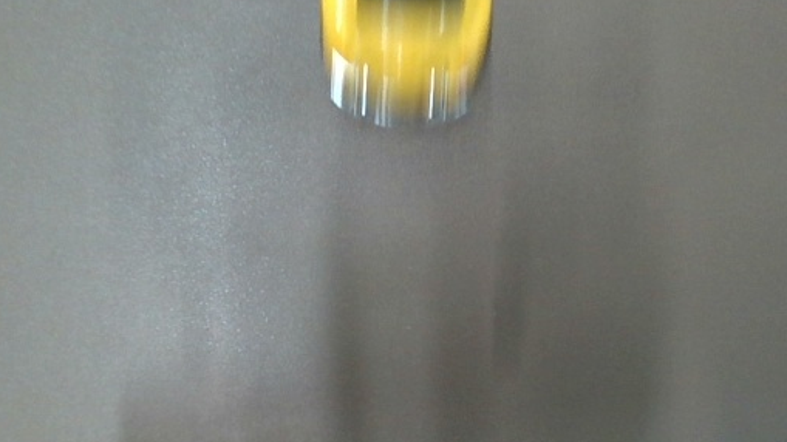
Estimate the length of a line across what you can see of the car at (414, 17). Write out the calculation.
Actual size ≈ 4.1 cm
Endpoints: (322, 17), (490, 17)
Size in the image = 490 − 322 = 168 px
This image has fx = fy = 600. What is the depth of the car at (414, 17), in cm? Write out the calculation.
Distance = focal length × actual size ÷ size in the image = 600 × 4.1 ÷ 168 = 14.6 cm
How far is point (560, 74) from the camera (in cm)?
17.3
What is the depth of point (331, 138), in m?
0.172
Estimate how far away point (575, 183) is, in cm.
17.5
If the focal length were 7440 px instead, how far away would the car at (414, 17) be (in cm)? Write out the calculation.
Distance = focal length × actual size ÷ size in the image = 7440 × 4.1 ÷ 168 = 181.6 cm
